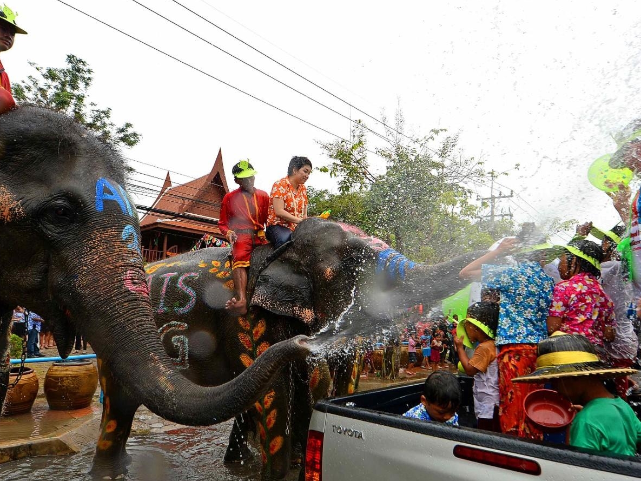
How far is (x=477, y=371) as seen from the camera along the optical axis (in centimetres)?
356

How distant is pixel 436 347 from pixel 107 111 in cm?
1244

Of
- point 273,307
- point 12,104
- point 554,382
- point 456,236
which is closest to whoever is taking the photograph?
point 554,382

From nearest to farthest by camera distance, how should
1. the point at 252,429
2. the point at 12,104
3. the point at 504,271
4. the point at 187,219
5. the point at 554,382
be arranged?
the point at 554,382, the point at 12,104, the point at 504,271, the point at 252,429, the point at 187,219

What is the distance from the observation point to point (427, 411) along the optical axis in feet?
9.16

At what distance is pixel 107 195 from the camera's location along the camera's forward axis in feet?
8.32

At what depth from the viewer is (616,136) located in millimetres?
2791

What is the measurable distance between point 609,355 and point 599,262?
672 millimetres

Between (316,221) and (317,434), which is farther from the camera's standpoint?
(316,221)

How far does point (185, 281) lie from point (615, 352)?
403 cm

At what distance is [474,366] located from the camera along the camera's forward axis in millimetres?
3527

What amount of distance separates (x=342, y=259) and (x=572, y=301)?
1877 mm

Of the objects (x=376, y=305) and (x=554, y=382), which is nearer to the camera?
(x=554, y=382)

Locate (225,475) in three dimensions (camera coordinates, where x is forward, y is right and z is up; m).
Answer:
(4.83, -0.94, -2.34)

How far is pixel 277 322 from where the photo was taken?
430 centimetres

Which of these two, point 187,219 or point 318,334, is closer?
point 318,334

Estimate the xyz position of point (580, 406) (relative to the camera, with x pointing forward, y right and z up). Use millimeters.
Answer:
(2360, 1301, -830)

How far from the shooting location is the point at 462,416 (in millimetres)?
3606

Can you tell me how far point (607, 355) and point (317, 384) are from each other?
2.59m

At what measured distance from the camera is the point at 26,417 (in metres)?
6.07

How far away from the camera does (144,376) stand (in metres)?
2.18

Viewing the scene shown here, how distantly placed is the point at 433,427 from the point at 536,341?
5.81 ft

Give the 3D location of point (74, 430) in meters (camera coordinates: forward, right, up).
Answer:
(5.58, -2.79, -2.16)
